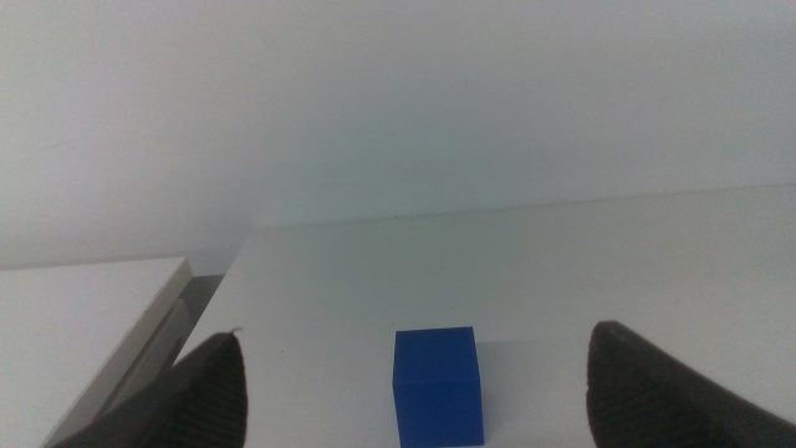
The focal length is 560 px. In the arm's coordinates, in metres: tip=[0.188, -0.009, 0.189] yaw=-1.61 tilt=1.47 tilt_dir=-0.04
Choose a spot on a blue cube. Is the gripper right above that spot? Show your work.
Blue cube: at (437, 383)
Where the gripper would land: below the picture
Offset right in the picture ~ 0.009 m
Offset up in the picture ~ 0.144 m
Picture right, in the arm's axes = (cos(yaw), sin(yaw)) = (cos(-1.61), sin(-1.61)) = (-0.039, -0.999)
Picture up, in the arm's axes = (-sin(yaw), cos(yaw)) = (0.999, -0.039)
Move = offset right * picture right + offset up * picture up = 0.009 * (-0.039, -0.999) + 0.144 * (0.999, -0.039) = (0.144, -0.015) m
New position = tip + move = (0.188, -0.009) + (0.144, -0.015) = (0.332, -0.024) m
Length of the move = sqrt(0.144**2 + (-0.015)**2) = 0.145 m
Lined up (within 0.02 m)? 0.145 >= 0.02, so no
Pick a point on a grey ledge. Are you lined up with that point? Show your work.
Grey ledge: at (137, 336)
Where the gripper would land: below the picture
Offset right in the picture ~ -0.238 m
Offset up in the picture ~ 0.298 m
Picture right, in the arm's axes = (cos(yaw), sin(yaw)) = (cos(-1.61), sin(-1.61)) = (-0.039, -0.999)
Picture up, in the arm's axes = (-sin(yaw), cos(yaw)) = (0.999, -0.039)
Move = offset right * picture right + offset up * picture up = -0.238 * (-0.039, -0.999) + 0.298 * (0.999, -0.039) = (0.307, 0.226) m
New position = tip + move = (0.188, -0.009) + (0.307, 0.226) = (0.495, 0.217) m
Length of the move = sqrt(0.307**2 + 0.226**2) = 0.381 m
Lined up (within 0.02 m)? 0.381 >= 0.02, so no
